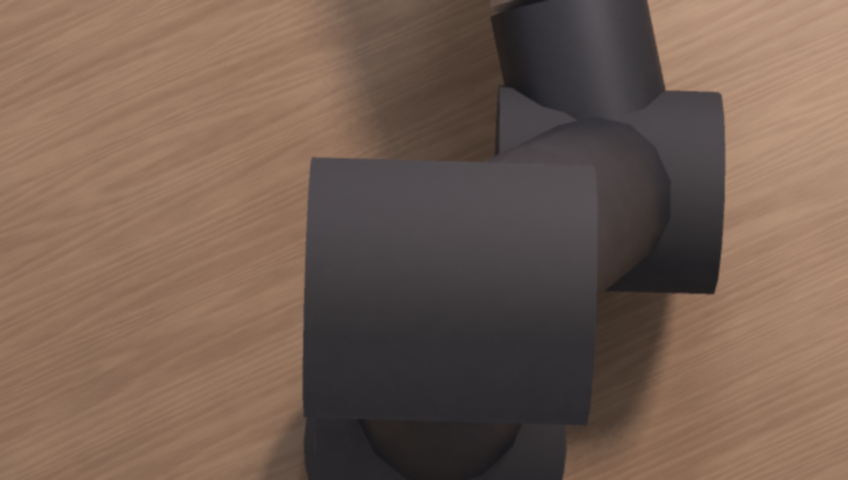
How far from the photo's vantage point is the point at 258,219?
1.360m

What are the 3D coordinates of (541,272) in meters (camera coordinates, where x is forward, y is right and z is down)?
(0.979, 0.032, 0.009)

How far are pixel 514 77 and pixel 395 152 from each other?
0.094 meters

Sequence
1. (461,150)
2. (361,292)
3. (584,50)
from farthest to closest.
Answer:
1. (461,150)
2. (584,50)
3. (361,292)

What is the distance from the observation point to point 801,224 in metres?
1.362

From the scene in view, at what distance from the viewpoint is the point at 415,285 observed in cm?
97.8

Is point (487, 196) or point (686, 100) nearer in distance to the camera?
point (487, 196)

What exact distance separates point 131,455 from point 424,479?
0.747 feet

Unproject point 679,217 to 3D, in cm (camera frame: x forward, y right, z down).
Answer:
(126.4, 9.0, -0.8)

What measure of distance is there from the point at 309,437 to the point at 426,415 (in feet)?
1.035

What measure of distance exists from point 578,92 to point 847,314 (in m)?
0.159

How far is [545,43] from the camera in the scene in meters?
1.273

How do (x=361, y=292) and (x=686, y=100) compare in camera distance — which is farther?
(x=686, y=100)

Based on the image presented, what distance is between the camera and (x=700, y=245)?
1.267 metres

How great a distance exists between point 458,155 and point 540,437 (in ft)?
0.776

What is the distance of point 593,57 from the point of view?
1270 mm

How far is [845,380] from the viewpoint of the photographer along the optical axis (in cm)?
135.4

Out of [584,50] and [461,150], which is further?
[461,150]

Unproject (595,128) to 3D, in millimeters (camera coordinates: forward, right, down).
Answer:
(1235, 59, -39)

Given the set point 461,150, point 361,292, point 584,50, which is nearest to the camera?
point 361,292

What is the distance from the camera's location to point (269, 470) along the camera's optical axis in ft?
4.422

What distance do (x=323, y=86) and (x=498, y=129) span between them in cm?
10.7

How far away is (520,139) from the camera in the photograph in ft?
4.153
